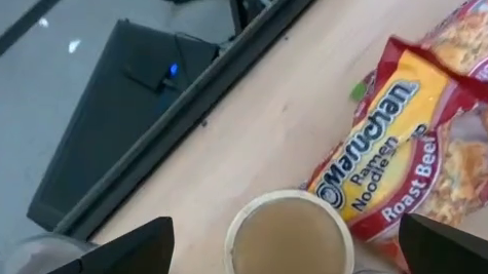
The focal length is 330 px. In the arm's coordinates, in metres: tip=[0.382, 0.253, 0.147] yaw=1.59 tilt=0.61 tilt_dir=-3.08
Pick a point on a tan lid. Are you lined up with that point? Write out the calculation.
Tan lid: pixel (292, 256)
Where the gripper would land, going straight down: (279, 234)
Gap right in the picture ~ 0.006 m
Gap up in the picture ~ -0.009 m
Picture right, in the arm's axes = (cos(yaw), sin(yaw)) = (cos(1.59), sin(1.59)) = (-0.019, 1.000)
Picture up, in the arm's axes = (-sin(yaw), cos(yaw)) = (-1.000, -0.019)
Move = gap right * picture right + gap up * picture up = 0.006 * (-0.019, 1.000) + (-0.009) * (-1.000, -0.019) = (0.009, 0.006) m
Goal = tip + move = (0.382, 0.253) + (0.009, 0.006) = (0.391, 0.259) m
Distance to move = sqrt(0.009**2 + 0.006**2) = 0.011 m
Lined up (within 0.02 m)? 0.011 < 0.02, so yes
